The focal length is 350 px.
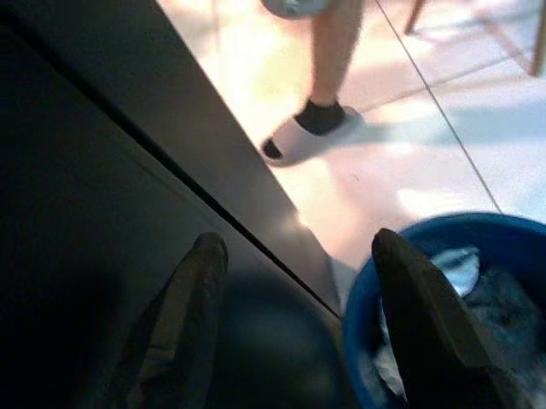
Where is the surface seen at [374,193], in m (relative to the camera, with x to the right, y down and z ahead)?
(0.221, -0.025, 0.773)

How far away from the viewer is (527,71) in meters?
0.770

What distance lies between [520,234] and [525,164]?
356 millimetres

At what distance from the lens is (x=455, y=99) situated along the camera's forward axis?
0.801 meters

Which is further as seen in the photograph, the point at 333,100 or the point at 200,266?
the point at 333,100

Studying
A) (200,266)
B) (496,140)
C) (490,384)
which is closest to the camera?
(490,384)

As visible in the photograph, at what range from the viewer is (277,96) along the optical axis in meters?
1.011

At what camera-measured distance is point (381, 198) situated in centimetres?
76.2

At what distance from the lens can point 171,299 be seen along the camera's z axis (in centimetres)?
7.3

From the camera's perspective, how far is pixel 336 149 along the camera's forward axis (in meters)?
0.860

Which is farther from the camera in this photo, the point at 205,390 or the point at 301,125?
the point at 301,125

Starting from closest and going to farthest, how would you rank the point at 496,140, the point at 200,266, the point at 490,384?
the point at 490,384
the point at 200,266
the point at 496,140

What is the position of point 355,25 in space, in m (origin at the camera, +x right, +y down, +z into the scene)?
(0.147, -0.332, 0.636)

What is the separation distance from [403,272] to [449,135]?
788mm

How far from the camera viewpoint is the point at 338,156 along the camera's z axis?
33.40 inches

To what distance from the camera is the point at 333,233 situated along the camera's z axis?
76.6 centimetres

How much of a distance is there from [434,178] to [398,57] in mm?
380

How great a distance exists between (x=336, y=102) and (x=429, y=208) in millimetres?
315

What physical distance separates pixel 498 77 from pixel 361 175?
381 millimetres

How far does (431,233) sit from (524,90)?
21.32 inches

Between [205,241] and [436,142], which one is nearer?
[205,241]

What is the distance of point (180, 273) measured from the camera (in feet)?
0.268

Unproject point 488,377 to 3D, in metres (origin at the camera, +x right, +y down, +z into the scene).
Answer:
(0.036, 0.029, 0.058)
